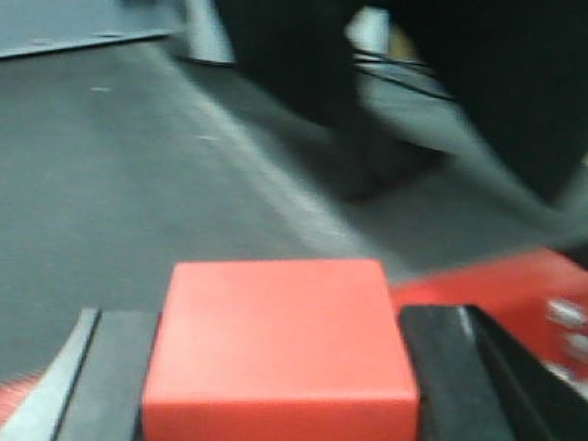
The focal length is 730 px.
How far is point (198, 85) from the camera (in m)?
0.987
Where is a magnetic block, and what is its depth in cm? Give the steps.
Pixel: (279, 403)
Opposite edges: (144, 399), (417, 399)
Apparent size = 417 − 144 = 273 px
Real size ≈ 3.2 cm
Depth = focal length × real size ÷ apparent size = 730 × 3.2 ÷ 273 = 8.6 cm
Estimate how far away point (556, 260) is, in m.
0.581
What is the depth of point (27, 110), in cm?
90.9
